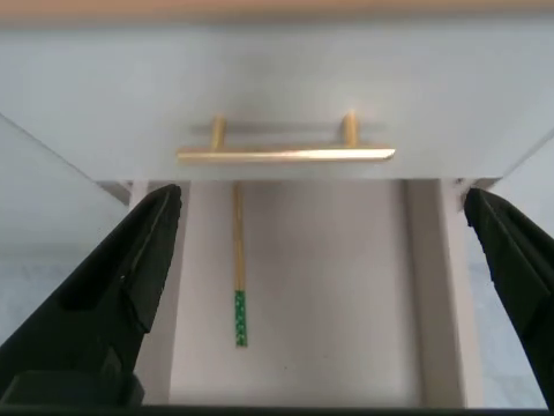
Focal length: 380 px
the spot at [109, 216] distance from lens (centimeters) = 47.3
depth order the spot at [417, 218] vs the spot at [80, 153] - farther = spot at [417, 218]
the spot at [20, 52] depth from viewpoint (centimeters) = 19.0
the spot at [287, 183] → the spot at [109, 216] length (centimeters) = 23.3
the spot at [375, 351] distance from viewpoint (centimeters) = 47.1
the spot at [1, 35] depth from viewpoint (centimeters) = 17.9
